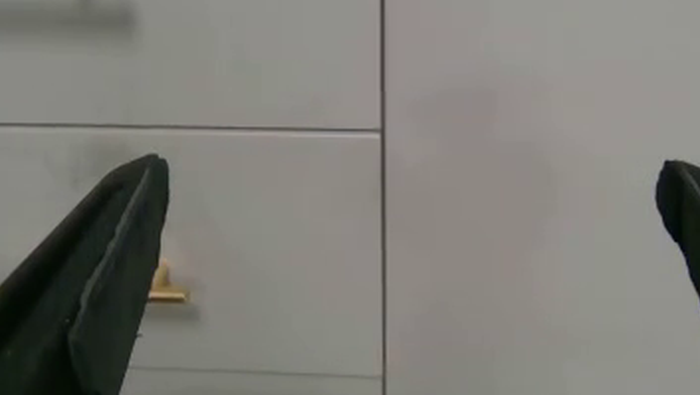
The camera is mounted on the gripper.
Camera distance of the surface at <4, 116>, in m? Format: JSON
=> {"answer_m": 0.404}
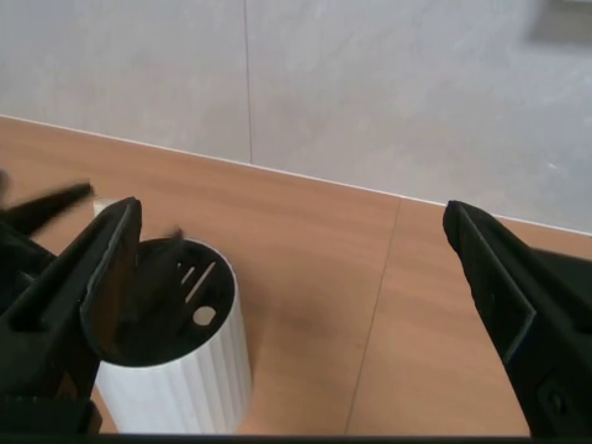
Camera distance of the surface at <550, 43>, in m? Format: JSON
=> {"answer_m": 0.581}
